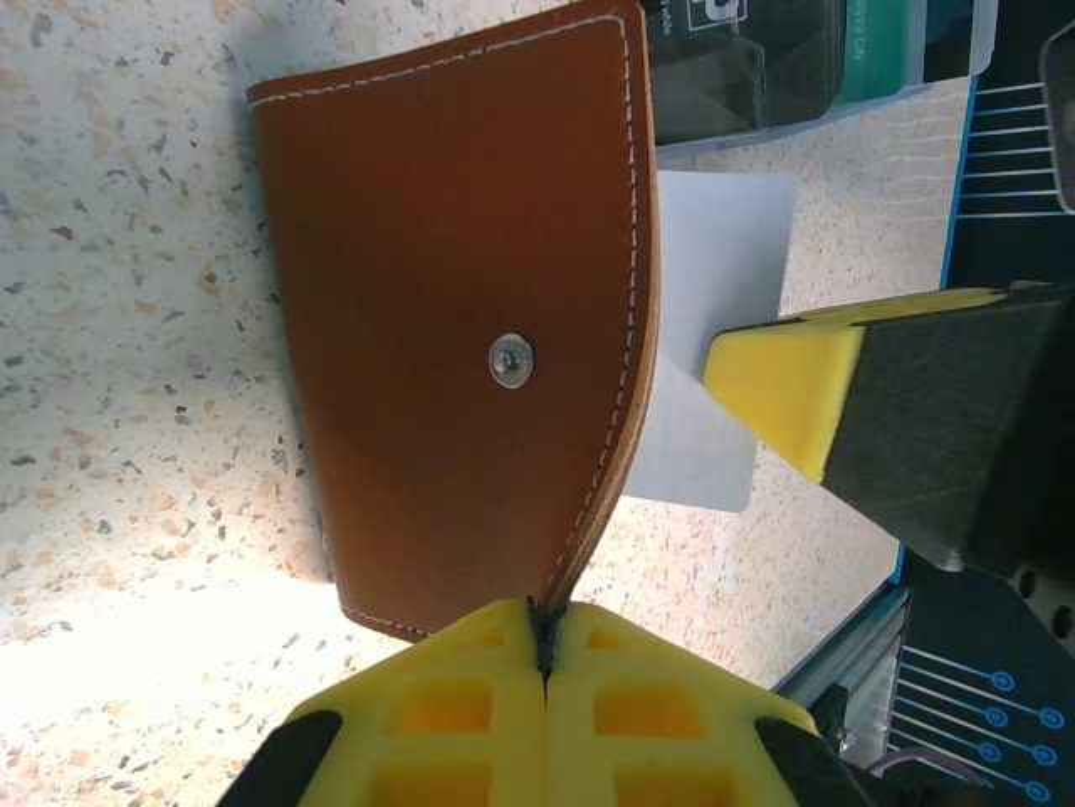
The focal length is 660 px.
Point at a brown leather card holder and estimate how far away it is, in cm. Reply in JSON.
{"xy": [461, 197], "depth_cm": 10.5}
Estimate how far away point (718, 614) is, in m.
0.314
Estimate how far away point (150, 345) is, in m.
0.114
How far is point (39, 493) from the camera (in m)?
0.105
